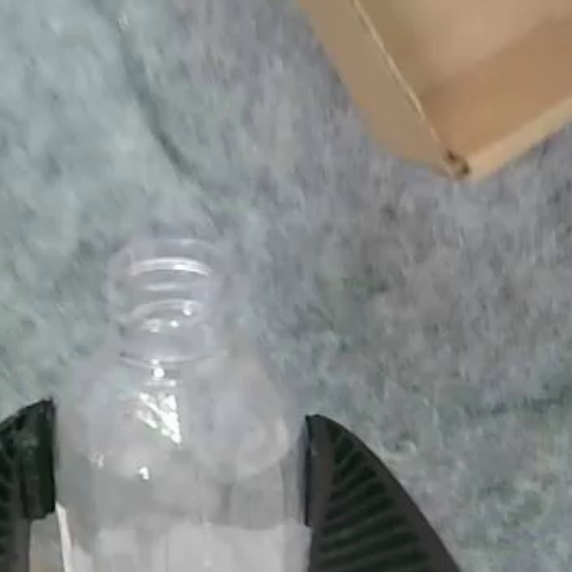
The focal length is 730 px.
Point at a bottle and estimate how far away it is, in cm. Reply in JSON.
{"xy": [177, 439], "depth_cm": 12.8}
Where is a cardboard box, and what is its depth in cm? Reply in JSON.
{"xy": [470, 39], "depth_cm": 19.4}
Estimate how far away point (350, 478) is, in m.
0.114
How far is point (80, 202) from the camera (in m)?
0.204
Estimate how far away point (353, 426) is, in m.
0.228
